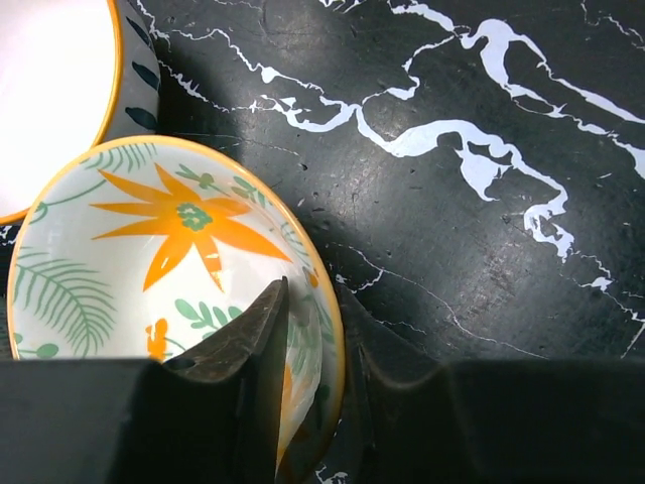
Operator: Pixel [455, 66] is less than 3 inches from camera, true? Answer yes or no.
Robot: no
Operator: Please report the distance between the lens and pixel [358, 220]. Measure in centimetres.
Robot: ~16.2 centimetres
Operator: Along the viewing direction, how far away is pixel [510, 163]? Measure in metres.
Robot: ~0.150 metres
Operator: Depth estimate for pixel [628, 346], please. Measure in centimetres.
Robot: ~14.2 centimetres
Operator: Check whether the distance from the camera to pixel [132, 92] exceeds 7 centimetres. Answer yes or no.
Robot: yes
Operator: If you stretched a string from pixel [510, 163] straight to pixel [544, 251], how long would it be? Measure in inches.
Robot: ~1.4 inches
